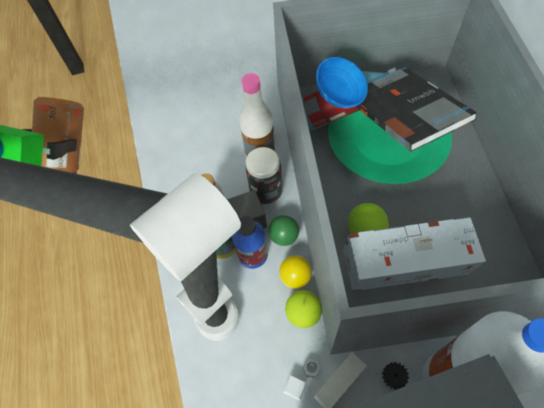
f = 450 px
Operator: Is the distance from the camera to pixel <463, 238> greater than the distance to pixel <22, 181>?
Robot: yes
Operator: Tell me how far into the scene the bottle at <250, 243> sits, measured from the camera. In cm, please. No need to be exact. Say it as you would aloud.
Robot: seventy-four centimetres
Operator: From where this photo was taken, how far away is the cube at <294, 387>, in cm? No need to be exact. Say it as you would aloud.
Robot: sixty-nine centimetres
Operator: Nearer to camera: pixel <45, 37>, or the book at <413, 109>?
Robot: the book at <413, 109>
